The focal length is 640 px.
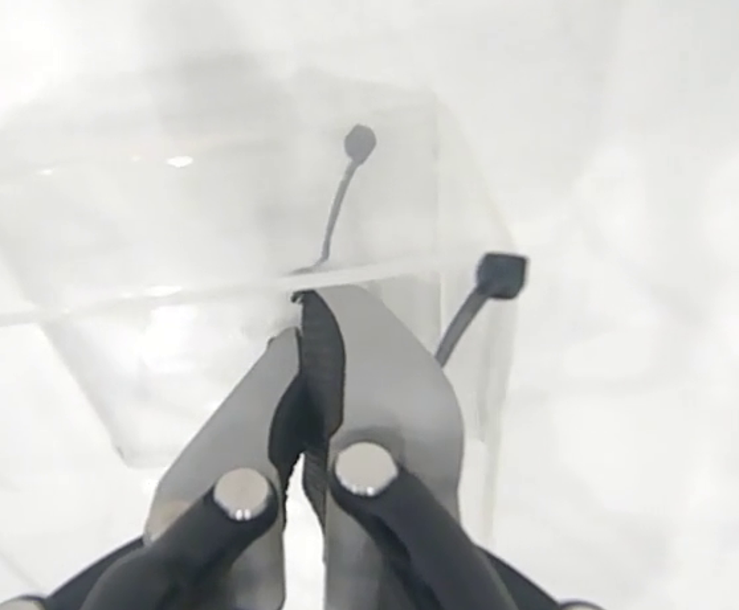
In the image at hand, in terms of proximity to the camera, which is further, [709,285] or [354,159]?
[709,285]

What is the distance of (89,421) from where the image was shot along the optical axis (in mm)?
145

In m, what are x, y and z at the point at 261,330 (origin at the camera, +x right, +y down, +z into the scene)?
(-0.023, 0.006, 0.132)

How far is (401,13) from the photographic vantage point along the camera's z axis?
0.09m

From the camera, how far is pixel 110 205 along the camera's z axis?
0.346ft

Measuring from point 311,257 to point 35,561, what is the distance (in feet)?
0.52

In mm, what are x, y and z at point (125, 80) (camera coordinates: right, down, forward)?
(-38, -35, 92)

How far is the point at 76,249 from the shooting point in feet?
0.36

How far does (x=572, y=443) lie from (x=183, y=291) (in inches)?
4.29

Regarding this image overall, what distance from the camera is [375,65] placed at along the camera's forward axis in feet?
0.31

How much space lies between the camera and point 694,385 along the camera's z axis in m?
0.15

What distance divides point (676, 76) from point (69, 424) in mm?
148

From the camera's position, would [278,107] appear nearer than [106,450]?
Yes

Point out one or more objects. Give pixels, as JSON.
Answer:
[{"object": "clear box", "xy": [56, 316]}, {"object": "zip tie", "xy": [499, 274]}]

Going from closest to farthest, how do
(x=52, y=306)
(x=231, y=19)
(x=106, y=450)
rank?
(x=231, y=19)
(x=52, y=306)
(x=106, y=450)

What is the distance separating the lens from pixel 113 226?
0.357ft

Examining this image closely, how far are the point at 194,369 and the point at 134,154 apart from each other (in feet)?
0.18

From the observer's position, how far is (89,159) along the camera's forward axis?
0.327ft
